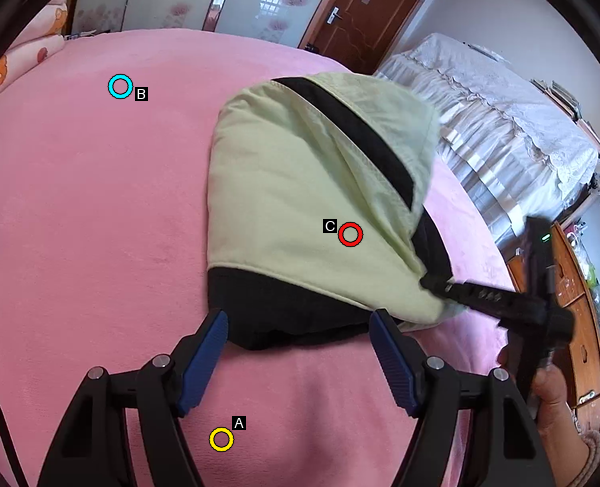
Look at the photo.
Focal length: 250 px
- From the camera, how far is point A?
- Approximately 11.0 cm
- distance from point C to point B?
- Approximately 50.2 cm
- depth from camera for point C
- Approximately 20.3 cm
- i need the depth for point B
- Approximately 30.5 cm
